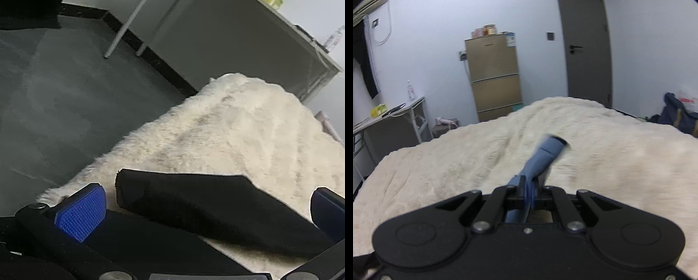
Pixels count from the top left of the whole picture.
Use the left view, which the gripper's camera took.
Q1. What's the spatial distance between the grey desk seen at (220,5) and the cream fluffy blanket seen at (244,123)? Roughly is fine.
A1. 144 centimeters.

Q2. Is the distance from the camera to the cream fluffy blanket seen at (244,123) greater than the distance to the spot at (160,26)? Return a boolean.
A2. False

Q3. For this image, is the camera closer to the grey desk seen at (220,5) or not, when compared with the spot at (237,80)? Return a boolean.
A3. False

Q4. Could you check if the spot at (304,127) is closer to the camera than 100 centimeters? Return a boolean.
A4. True

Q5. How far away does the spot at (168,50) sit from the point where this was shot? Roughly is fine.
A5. 194 centimeters.

